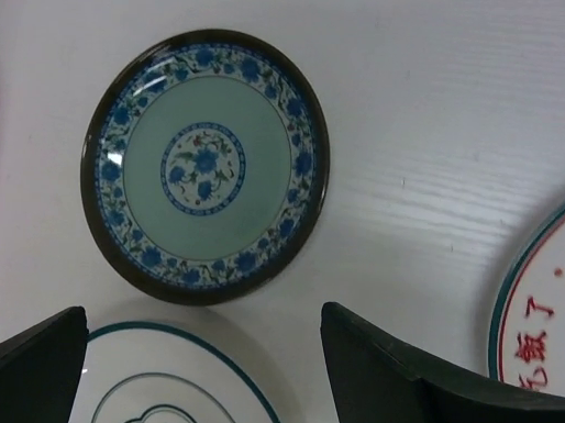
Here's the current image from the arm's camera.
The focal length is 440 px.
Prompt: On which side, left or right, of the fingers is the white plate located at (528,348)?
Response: I'd say right.

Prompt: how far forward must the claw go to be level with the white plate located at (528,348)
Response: Approx. 0.8 centimetres.

